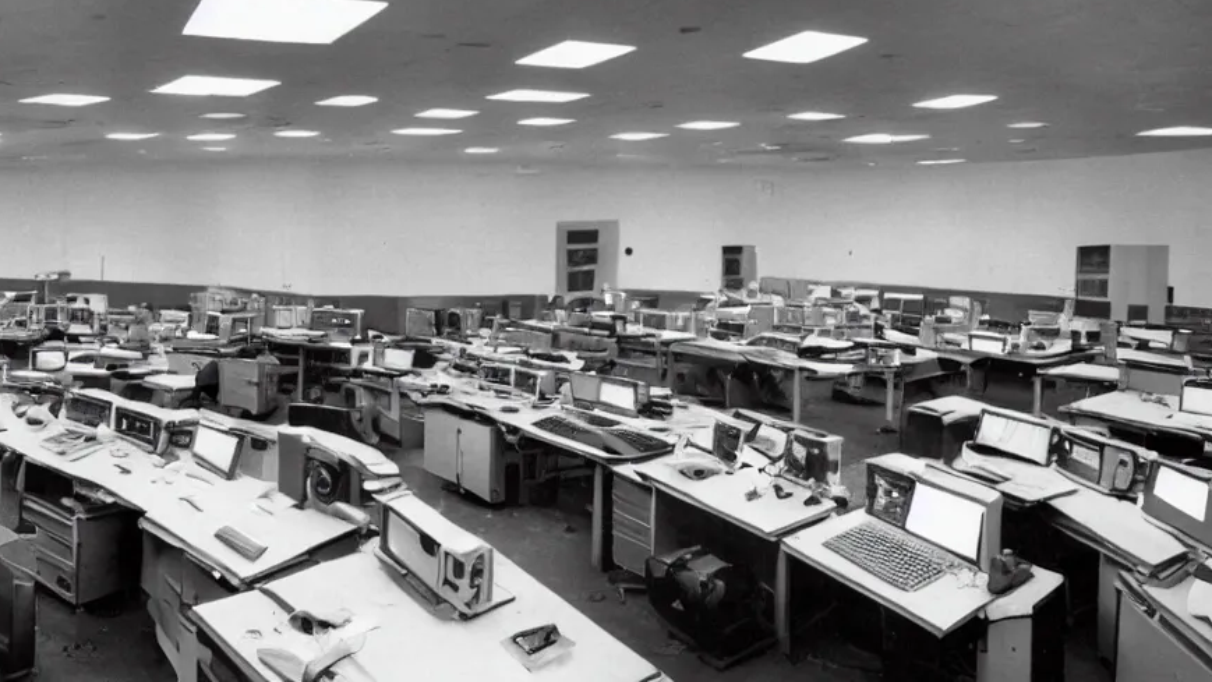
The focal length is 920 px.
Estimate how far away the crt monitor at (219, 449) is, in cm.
489.5
